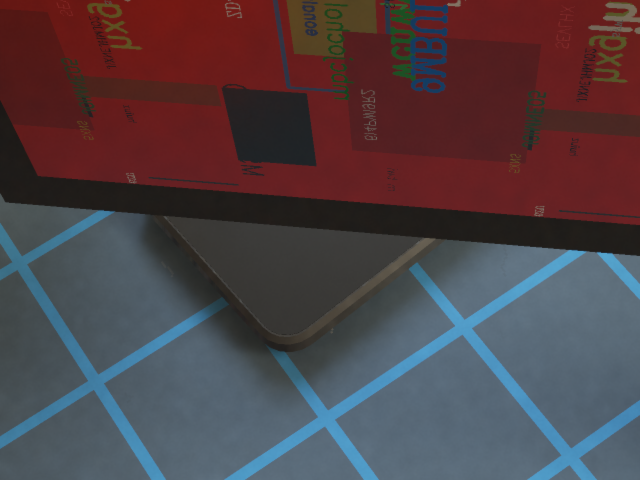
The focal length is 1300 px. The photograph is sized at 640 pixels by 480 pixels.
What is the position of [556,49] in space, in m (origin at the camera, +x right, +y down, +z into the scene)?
(0.030, -0.025, 0.167)

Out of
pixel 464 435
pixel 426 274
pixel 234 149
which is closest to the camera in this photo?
pixel 234 149

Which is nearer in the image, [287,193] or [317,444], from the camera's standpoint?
[287,193]

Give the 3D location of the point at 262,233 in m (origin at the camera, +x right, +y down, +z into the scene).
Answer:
(-0.016, -0.002, 0.359)

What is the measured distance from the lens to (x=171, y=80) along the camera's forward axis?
185mm

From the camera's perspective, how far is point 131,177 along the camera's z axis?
211mm

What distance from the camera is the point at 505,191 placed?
0.654 feet

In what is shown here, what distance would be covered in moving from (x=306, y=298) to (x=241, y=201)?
13.6cm

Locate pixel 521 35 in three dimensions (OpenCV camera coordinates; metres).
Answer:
(0.026, -0.026, 0.165)

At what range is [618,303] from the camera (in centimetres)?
35.1

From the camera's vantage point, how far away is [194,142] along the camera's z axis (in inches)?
7.84

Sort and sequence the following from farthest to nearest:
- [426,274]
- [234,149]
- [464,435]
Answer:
[426,274]
[464,435]
[234,149]

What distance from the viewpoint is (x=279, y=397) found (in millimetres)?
344

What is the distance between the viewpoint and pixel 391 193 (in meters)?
0.205

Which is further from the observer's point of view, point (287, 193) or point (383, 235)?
point (383, 235)

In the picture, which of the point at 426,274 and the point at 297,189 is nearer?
the point at 297,189

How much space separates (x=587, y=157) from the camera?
0.617ft

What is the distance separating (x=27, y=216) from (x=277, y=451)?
104mm

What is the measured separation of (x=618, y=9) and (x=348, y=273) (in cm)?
19.8

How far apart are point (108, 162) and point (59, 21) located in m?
0.036

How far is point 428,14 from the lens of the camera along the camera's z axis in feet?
0.539

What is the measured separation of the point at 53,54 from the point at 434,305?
189 millimetres

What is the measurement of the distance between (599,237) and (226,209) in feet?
0.202
